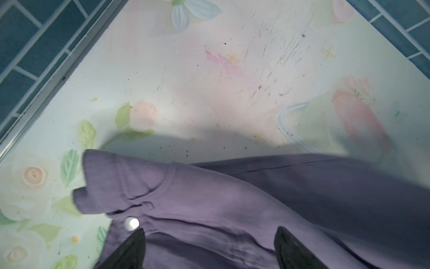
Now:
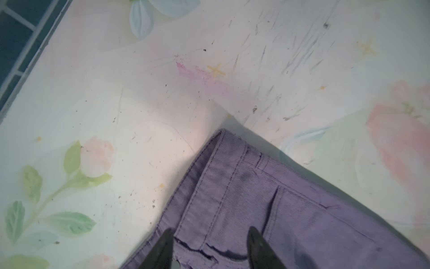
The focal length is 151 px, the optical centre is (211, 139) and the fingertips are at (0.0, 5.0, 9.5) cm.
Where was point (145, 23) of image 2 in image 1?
[183, 21]
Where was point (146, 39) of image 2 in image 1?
[183, 32]
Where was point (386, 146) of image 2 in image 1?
[345, 117]
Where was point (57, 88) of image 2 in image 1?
[113, 61]
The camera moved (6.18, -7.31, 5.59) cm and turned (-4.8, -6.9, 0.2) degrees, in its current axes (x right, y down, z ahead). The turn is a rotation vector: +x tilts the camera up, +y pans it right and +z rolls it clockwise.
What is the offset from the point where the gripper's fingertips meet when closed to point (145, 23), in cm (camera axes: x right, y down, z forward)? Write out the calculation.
Match in image 1: (183, 21)
Lens distortion: small
Without the rotation = (183, 21) rotated by (4.8, 6.9, -0.2) degrees = (200, 1)
Parallax in x = 200 - 145 = 55 px
Pixels from centre = 200 - 211 = -11 px
Depth = (focal length * move right - pixels from centre * move ahead) / parallax = (151 * 6.18 - (-11) * 5.59) / 55 = (933.18 - (-61.49)) / 55 = 994.67 / 55 = 18.1 cm
Right of the camera ~ -7.9 cm
Down from the camera ~ -13.1 cm
From the fingertips = (right, down, depth) - fingertips = (-7.9, -13.1, 18.1) - (0.0, 5.0, 9.5) = (-7.9, -18.1, 8.6) cm
Is that point where the fingertips would close? no
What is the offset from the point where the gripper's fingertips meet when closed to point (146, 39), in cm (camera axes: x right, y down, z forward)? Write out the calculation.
Match in image 1: (183, 32)
Lens distortion: small
Without the rotation = (183, 32) rotated by (4.8, 6.9, -0.2) degrees = (200, 14)
Parallax in x = 200 - 146 = 54 px
Pixels from centre = 200 - 211 = -11 px
Depth = (focal length * move right - pixels from centre * move ahead) / parallax = (151 * 6.18 - (-11) * 5.59) / 54 = (933.18 - (-61.49)) / 54 = 994.67 / 54 = 18.4 cm
Right of the camera ~ -8.0 cm
Down from the camera ~ -11.5 cm
From the fingertips = (right, down, depth) - fingertips = (-8.0, -11.5, 18.4) - (0.0, 5.0, 9.5) = (-8.0, -16.5, 8.9) cm
Is that point where the fingertips would close? no
